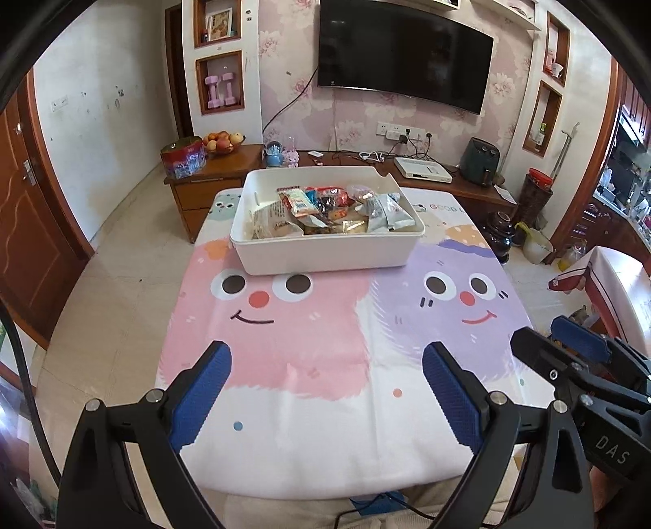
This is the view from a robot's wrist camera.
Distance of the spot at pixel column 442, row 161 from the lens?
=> 151.9 centimeters or so.
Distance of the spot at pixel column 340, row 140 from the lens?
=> 145.8 centimeters or so.
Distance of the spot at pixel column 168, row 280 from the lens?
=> 123.1 centimeters or so.
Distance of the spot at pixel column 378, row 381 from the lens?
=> 30.7 centimeters or so.
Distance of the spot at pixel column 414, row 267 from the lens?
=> 44.4 centimeters or so.
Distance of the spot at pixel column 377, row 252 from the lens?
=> 39.7 centimeters or so.
